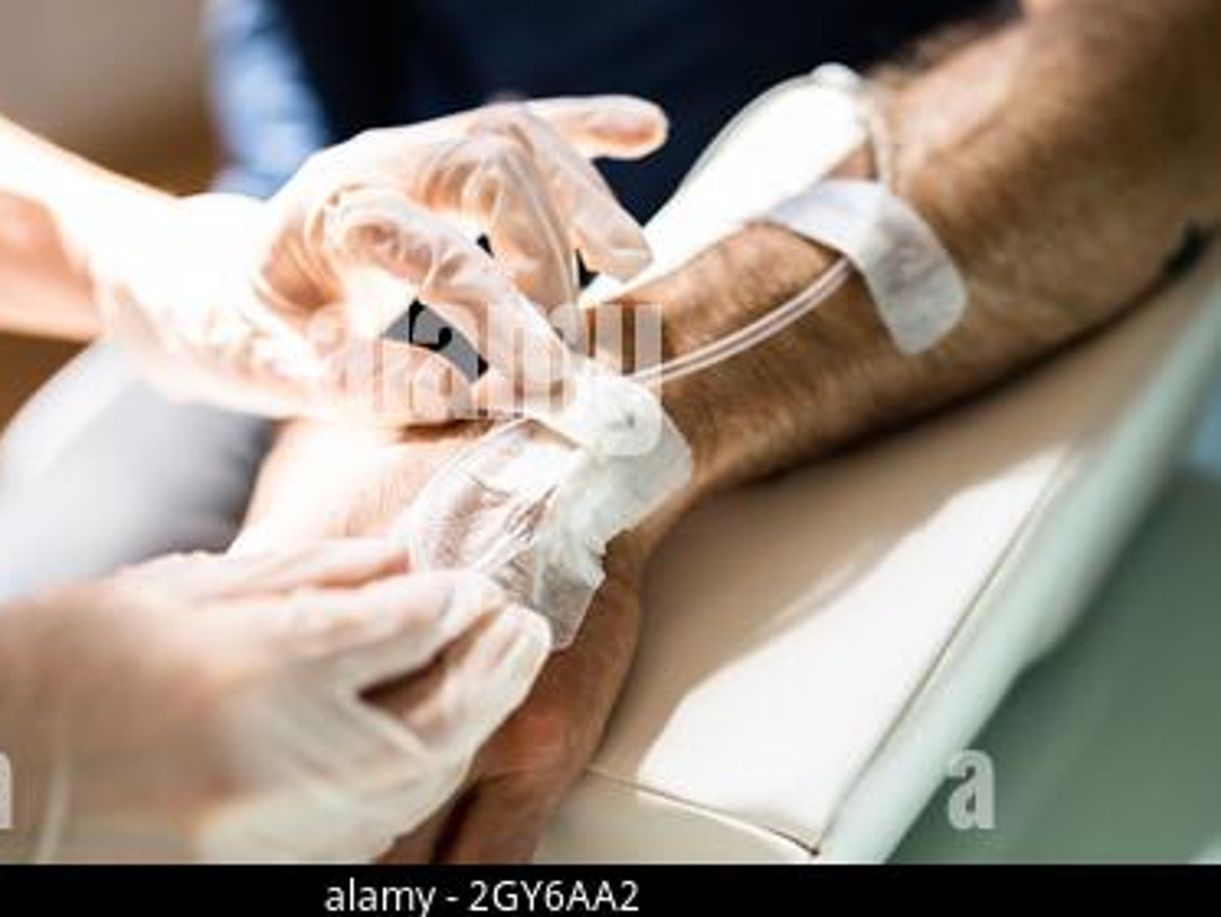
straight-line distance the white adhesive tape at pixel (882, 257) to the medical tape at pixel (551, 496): 18.0 centimeters
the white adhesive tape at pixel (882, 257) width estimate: 2.6 centimeters
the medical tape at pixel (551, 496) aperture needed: 5.0 centimeters
